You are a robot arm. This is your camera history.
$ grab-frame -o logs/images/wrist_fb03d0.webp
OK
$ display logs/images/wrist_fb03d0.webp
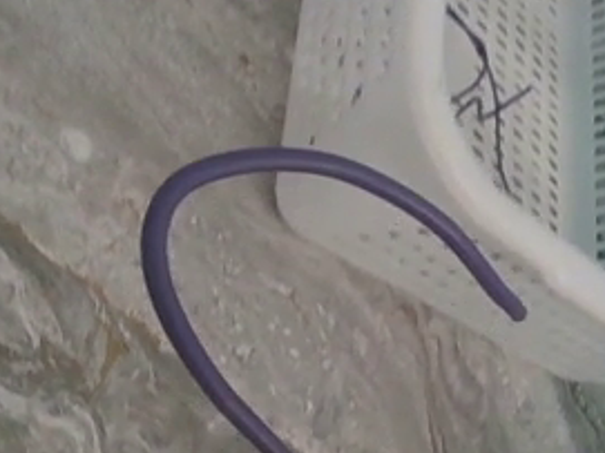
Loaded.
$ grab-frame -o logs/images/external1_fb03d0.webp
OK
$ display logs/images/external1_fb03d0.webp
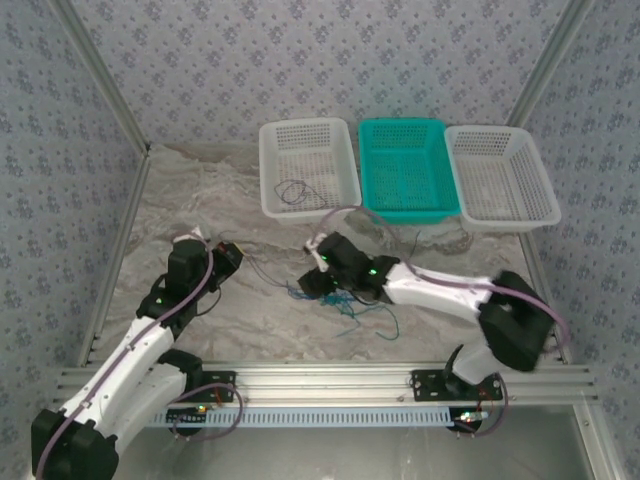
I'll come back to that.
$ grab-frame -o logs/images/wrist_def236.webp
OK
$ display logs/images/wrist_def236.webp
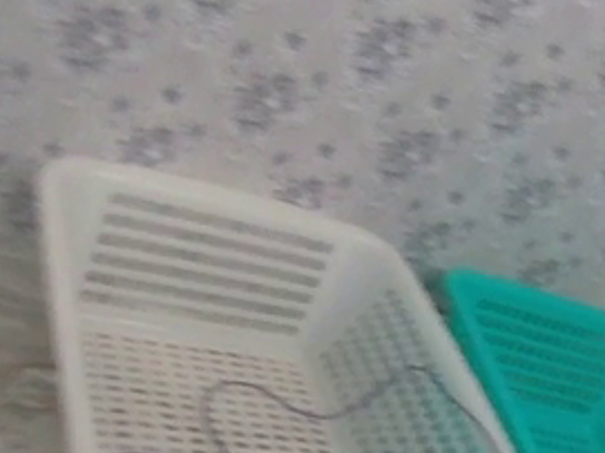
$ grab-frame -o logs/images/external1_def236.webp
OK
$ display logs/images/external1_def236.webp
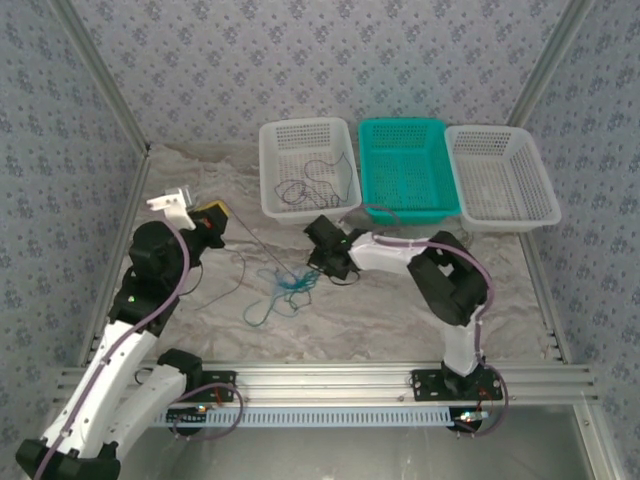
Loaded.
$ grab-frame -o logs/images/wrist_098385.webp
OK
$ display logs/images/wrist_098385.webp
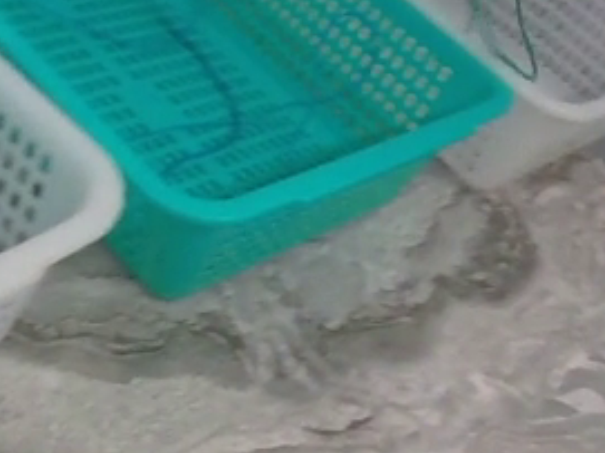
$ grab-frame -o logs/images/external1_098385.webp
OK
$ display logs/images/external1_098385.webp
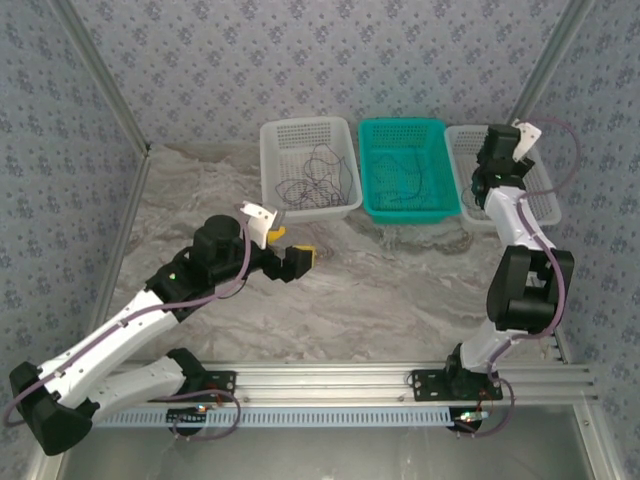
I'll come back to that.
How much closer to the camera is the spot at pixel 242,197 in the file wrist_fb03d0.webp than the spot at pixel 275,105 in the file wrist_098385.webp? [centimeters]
31.1 centimeters.
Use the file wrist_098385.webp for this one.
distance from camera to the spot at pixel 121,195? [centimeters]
About 37.0 centimeters.
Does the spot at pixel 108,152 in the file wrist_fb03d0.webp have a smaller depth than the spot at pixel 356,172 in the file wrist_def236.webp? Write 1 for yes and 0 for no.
1
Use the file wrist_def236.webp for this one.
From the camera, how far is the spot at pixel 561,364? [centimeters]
About 74.2 centimeters.
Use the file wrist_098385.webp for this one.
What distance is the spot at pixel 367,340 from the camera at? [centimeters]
About 49.5 centimeters.
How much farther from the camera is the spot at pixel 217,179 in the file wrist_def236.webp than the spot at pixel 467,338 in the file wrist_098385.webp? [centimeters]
11.4 centimeters.
